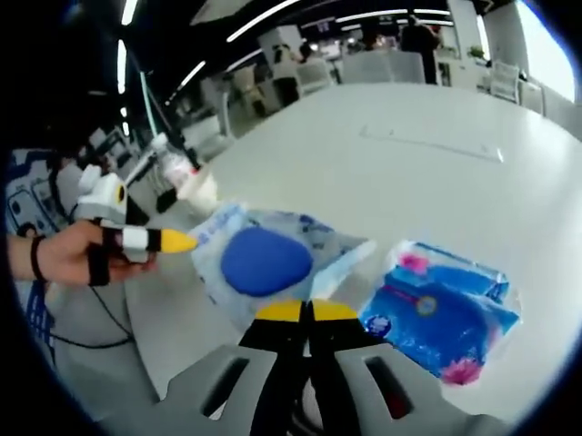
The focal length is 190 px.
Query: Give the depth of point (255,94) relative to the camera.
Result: 355.9 cm
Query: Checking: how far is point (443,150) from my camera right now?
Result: 24.8 cm
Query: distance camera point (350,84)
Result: 79.2 cm
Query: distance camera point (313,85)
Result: 219.1 cm
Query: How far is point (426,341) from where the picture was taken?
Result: 10.1 cm
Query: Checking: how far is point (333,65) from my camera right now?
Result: 250.0 cm
